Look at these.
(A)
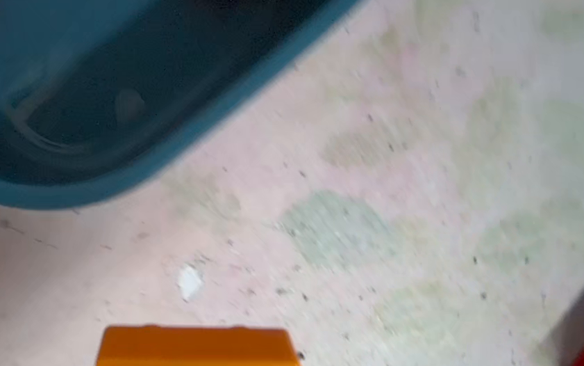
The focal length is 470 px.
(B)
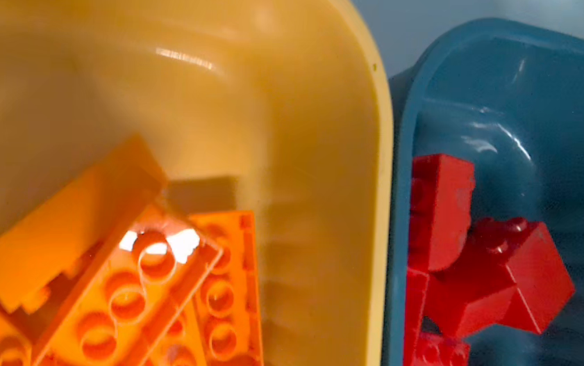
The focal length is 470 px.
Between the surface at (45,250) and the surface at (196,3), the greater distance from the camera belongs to the surface at (196,3).
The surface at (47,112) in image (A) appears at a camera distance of 0.157 metres.
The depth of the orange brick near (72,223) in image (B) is 0.137 metres.
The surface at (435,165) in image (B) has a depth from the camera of 0.226 metres.
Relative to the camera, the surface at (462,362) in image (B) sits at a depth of 0.234 metres.
